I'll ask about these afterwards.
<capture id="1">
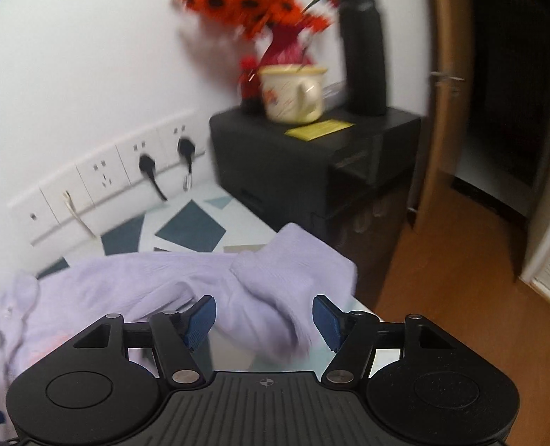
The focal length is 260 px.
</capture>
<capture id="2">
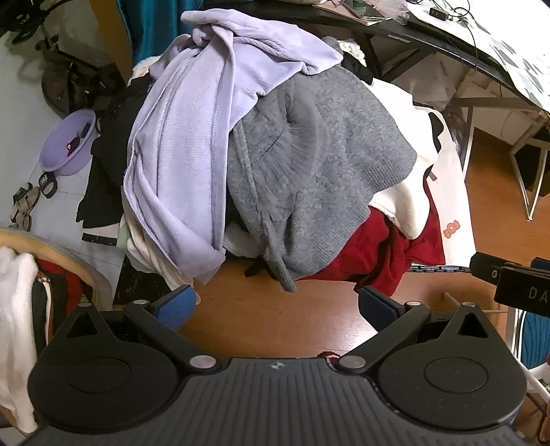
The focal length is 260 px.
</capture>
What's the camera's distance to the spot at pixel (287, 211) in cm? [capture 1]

~39.1 centimetres

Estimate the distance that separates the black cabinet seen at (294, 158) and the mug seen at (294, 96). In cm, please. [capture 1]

~9.8 centimetres

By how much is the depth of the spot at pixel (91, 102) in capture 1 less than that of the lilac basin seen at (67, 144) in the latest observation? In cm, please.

79.6 centimetres

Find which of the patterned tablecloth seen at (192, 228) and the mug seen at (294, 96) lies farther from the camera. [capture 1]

the patterned tablecloth

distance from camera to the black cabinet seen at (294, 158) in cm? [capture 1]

~33.8 centimetres

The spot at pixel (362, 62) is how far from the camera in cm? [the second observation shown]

~55.9 centimetres

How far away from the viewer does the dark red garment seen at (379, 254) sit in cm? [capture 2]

~48.2 centimetres

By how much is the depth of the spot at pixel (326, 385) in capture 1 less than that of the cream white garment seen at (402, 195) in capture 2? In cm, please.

35.3 centimetres

